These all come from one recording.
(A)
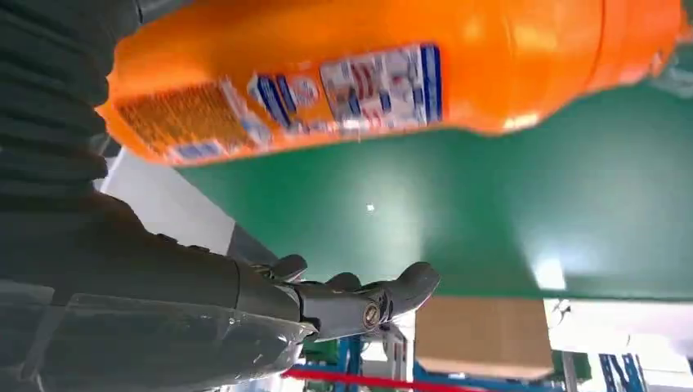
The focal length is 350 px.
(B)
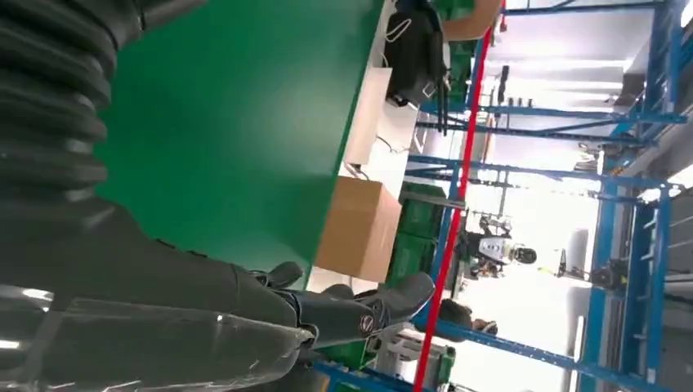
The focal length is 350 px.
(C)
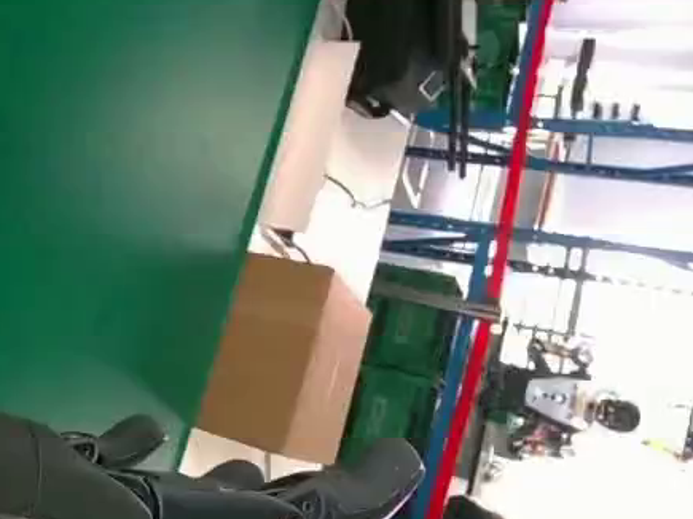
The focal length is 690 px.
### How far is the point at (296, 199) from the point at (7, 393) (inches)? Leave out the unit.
18.6

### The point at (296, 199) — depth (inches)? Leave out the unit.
35.0

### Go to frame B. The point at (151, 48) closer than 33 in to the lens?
yes

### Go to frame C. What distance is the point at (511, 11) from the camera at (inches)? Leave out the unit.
118.2

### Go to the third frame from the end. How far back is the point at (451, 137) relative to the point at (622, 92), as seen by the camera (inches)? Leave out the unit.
2.4

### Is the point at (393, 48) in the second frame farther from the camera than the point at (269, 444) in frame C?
yes

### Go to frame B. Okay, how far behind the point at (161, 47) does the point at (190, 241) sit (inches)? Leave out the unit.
3.5

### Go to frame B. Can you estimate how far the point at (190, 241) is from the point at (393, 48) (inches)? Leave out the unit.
30.5

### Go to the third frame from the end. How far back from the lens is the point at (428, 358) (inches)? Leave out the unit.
23.3

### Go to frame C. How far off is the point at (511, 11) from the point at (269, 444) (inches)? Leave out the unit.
106.2

